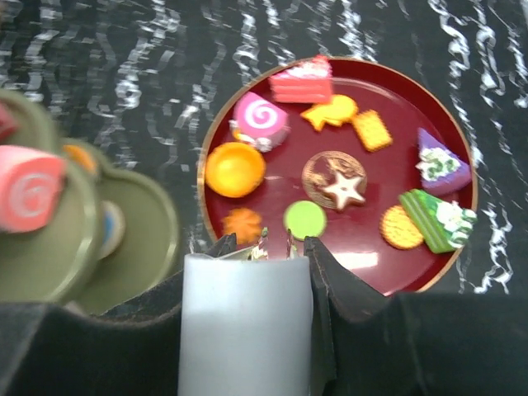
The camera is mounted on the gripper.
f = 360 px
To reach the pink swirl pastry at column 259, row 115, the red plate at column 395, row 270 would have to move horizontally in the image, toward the left.
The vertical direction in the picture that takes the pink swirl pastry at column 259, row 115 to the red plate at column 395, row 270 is down.
